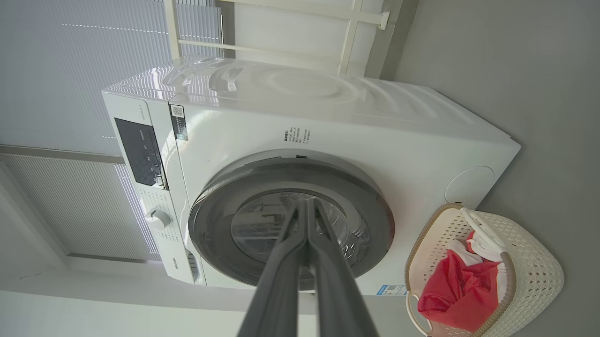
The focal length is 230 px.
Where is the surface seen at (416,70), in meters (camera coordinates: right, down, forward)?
(0.457, -0.368, 0.884)

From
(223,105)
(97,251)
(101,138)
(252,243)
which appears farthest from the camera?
(97,251)

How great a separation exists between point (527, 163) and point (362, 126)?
13.50 inches

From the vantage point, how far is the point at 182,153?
1.421 feet

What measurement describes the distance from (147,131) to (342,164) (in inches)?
14.26

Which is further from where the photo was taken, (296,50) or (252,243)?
(296,50)

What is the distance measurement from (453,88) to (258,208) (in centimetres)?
65.3

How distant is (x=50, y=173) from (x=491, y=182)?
2532mm

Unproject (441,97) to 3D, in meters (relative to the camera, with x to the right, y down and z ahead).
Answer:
(0.409, -0.195, 0.648)

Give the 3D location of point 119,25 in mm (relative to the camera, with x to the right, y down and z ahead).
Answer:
(-917, -733, 1167)

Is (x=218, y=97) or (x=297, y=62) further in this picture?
(x=297, y=62)

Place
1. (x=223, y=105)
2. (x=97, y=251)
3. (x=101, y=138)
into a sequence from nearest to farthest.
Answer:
(x=223, y=105)
(x=101, y=138)
(x=97, y=251)

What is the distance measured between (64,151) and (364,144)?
2.093 metres

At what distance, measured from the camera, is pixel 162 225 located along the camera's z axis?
0.560 metres

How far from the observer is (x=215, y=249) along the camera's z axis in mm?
556

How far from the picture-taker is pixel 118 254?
6.935ft

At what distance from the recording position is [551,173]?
389 millimetres

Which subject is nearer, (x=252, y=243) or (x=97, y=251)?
(x=252, y=243)

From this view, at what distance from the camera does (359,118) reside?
0.433 m

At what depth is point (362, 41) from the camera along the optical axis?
112.5 centimetres

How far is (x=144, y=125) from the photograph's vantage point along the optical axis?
1.372ft

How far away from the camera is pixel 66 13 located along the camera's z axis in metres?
1.126

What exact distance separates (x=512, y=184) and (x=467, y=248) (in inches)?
6.40
